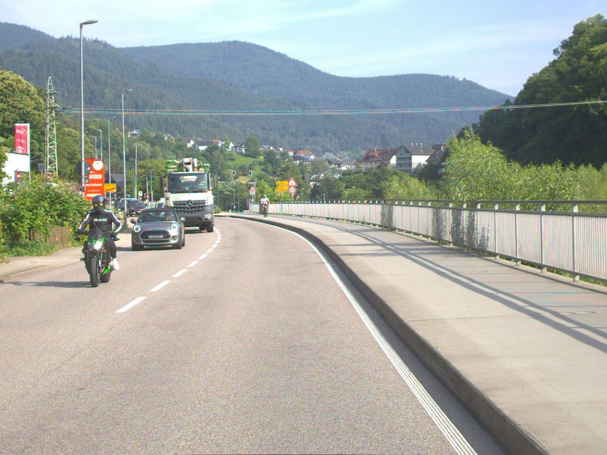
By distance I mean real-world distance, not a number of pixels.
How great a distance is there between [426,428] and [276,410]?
1.25 meters

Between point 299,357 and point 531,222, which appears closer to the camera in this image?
point 299,357

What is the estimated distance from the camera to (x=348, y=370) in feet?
38.8

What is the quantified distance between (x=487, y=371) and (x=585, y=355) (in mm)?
1213

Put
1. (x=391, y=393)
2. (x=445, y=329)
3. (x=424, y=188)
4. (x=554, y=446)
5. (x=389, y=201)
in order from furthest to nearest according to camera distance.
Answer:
(x=389, y=201) → (x=424, y=188) → (x=445, y=329) → (x=391, y=393) → (x=554, y=446)

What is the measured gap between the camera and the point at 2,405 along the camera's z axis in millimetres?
9691

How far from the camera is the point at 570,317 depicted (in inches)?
549

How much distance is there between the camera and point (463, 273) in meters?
22.1

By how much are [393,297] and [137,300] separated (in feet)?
14.9

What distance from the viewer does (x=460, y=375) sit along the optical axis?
10479mm

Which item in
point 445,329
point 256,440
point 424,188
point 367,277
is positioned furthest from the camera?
point 424,188

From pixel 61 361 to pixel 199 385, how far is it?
7.15 ft

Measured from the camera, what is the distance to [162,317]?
17.2 meters

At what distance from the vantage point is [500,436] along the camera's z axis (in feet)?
27.5

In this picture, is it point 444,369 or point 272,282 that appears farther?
point 272,282

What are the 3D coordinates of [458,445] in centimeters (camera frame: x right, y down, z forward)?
(97, 135, 814)

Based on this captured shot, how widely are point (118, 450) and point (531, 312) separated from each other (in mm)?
7695

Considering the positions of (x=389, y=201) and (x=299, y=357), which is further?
(x=389, y=201)

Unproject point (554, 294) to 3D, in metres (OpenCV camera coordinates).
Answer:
(3.22, 0.86, 16.78)

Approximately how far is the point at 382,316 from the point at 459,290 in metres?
1.96

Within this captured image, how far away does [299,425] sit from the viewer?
349 inches

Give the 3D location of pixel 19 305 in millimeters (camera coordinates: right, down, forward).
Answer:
(-4243, 1161, 19379)

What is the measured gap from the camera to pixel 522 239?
24.6 m
